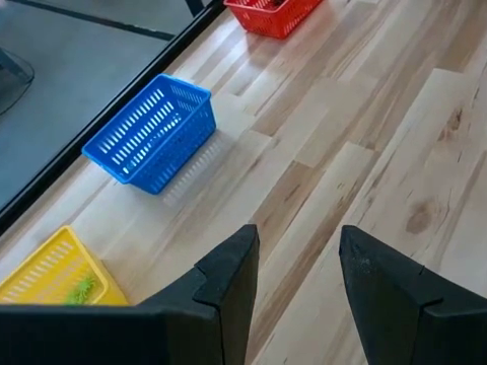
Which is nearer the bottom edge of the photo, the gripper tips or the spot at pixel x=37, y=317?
the spot at pixel x=37, y=317
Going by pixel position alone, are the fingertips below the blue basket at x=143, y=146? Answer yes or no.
yes
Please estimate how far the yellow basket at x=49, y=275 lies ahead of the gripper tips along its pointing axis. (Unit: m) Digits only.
0.212
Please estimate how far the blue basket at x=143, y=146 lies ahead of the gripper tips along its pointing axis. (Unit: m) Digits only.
0.368
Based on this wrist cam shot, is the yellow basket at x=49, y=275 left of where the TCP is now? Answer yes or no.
yes
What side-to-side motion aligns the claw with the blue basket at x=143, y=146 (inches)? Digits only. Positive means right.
-7.8
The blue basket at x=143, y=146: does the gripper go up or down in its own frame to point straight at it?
down
